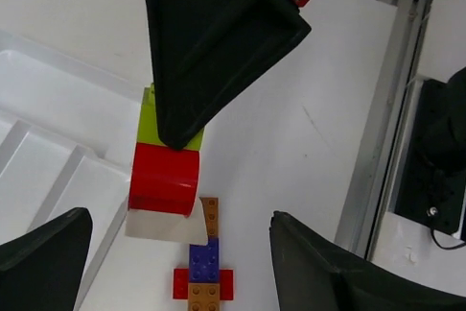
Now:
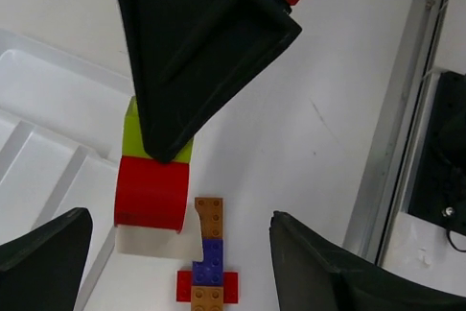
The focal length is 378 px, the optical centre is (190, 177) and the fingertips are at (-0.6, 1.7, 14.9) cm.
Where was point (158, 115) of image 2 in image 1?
[176, 107]
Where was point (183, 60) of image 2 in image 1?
[202, 57]
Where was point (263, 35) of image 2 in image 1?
[275, 32]
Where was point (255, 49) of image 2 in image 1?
[269, 48]
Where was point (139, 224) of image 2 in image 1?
[150, 208]
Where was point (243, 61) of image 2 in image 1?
[257, 59]
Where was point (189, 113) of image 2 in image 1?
[202, 104]
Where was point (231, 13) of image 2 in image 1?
[249, 15]
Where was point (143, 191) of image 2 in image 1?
[157, 176]
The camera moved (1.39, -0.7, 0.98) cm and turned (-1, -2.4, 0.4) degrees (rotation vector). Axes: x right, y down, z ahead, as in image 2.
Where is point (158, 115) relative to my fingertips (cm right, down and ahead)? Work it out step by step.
Match in image 1: (176, 107)
Lens distortion: small
With the camera's turn undone = (176, 107) rotated by (1, 2.4, -0.4) degrees = (191, 100)
Parallax in x = 191 − 158 = 33 px
Pixels from centre = 191 − 190 = 1 px
Depth = (focal length × move right − pixels from centre × move ahead) / parallax = (378 × 1.39 − 1 × 0.98) / 33 = (525.42 − 0.98) / 33 = 524.44 / 33 = 15.9 cm
Right of the camera = (x − centre x) × depth / focal length = (158 − 190) × 15.9 / 378 = -1.3 cm
Down from the camera = (y − centre y) × depth / focal length = (115 − 177) × 15.9 / 378 = -2.6 cm
From the fingertips = (right, down, depth) − fingertips = (-1.3, -2.6, 15.9) − (-0.6, 1.7, 14.9) = (-0.7, -4.3, 1.0) cm
Between the fingers? no
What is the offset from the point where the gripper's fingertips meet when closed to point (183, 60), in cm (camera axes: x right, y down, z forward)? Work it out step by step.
Match in image 1: (202, 57)
Lens distortion: small
With the camera's turn undone = (202, 57) rotated by (1, 2.4, -0.4) degrees = (217, 49)
Parallax in x = 217 − 183 = 34 px
Pixels from centre = 217 − 190 = 27 px
Depth = (focal length × move right − pixels from centre × move ahead) / parallax = (378 × 1.39 − 27 × 0.98) / 34 = (525.42 − 26.46) / 34 = 498.96 / 34 = 14.7 cm
Right of the camera = (x − centre x) × depth / focal length = (183 − 190) × 14.7 / 378 = -0.3 cm
Down from the camera = (y − centre y) × depth / focal length = (60 − 177) × 14.7 / 378 = -4.5 cm
From the fingertips = (right, down, depth) − fingertips = (-0.3, -4.5, 14.7) − (-0.6, 1.7, 14.9) = (0.3, -6.2, -0.2) cm
Between the fingers? no
